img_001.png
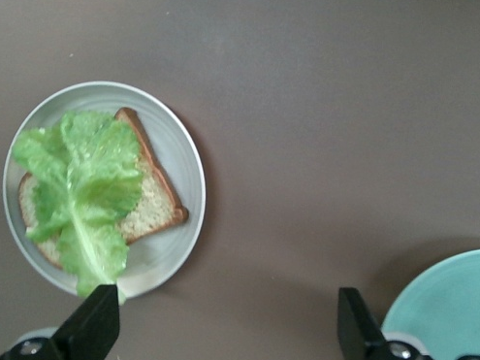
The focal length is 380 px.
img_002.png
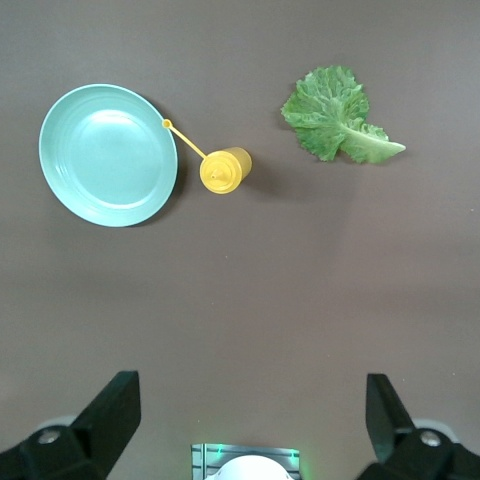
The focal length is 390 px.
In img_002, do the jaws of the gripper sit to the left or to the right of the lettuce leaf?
left
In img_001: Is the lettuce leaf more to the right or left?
left
